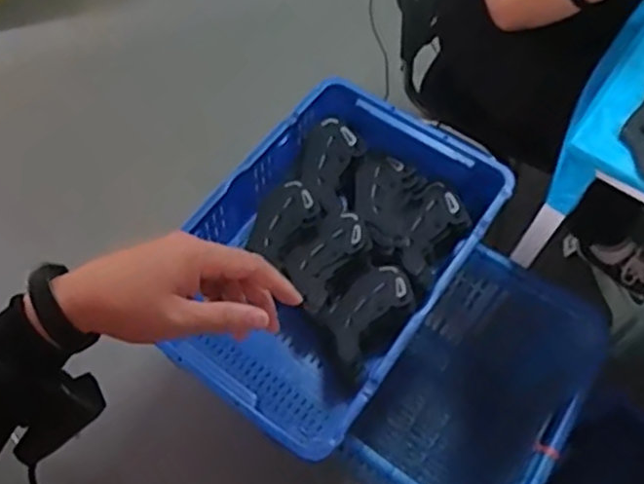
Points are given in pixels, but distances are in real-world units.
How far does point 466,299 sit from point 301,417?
0.56m

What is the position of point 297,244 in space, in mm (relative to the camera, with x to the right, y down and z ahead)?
(-48, 5, 1308)

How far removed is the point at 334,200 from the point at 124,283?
96.0 cm

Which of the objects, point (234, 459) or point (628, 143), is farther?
point (234, 459)

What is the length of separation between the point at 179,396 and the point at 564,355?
895mm

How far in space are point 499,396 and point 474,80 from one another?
727 mm

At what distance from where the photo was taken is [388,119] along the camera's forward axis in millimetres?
1407

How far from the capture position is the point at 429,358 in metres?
1.71

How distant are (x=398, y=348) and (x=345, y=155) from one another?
0.46 meters

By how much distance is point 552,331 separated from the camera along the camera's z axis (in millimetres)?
1488

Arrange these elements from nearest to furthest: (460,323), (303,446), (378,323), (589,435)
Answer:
(303,446) → (378,323) → (589,435) → (460,323)

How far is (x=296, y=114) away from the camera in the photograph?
1385mm

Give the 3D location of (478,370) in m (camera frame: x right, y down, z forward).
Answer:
(0.364, 0.300, 1.652)

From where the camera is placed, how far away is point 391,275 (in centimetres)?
129.5

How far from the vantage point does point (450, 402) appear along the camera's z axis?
166.3 cm

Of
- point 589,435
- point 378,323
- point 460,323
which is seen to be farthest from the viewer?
point 460,323

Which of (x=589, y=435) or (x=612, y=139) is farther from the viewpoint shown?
(x=589, y=435)

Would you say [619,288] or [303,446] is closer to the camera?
[303,446]

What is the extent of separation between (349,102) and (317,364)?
1.809 ft

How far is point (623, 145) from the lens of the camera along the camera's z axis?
1115 mm

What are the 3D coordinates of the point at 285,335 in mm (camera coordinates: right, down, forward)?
(-69, 175, 1271)

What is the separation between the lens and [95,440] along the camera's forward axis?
1.63 metres

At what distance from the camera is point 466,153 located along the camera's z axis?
53.19 inches
